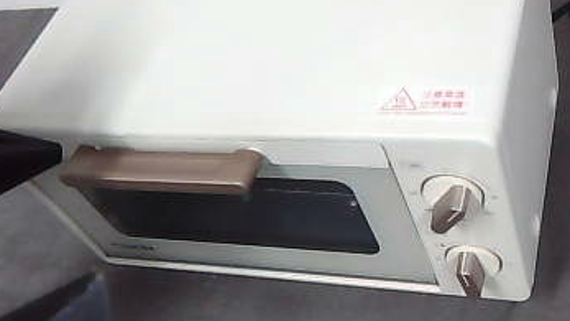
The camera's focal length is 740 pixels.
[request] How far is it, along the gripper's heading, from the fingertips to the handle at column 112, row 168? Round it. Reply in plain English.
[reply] Along the gripper's pointing direction, the handle at column 112, row 168 lies ahead of the fingertips by 31 centimetres.
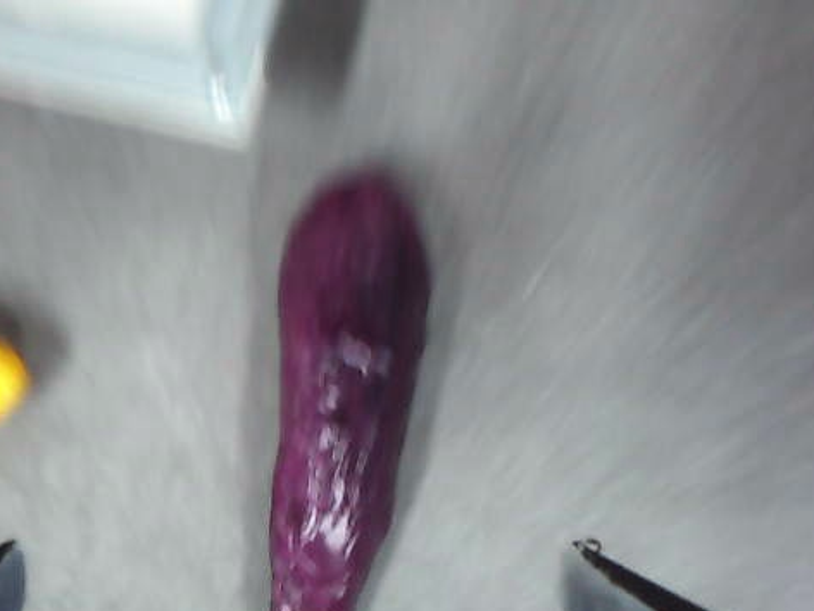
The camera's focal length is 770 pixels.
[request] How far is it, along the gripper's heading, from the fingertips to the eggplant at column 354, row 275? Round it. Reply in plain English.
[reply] Along the gripper's pointing direction, the eggplant at column 354, row 275 lies ahead of the fingertips by 10 centimetres.
